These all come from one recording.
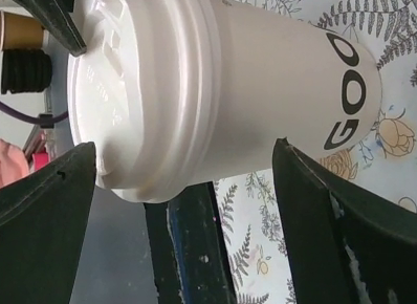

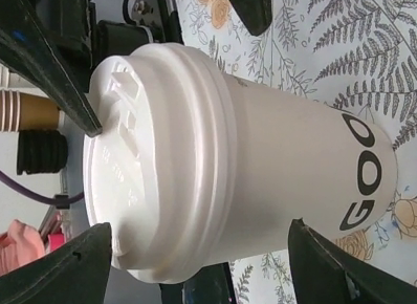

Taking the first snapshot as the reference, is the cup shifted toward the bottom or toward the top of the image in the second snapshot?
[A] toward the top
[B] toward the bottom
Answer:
B
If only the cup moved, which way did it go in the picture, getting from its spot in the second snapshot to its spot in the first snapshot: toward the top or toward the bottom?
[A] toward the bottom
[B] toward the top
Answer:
B
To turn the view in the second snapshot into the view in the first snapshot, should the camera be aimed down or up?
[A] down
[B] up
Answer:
A
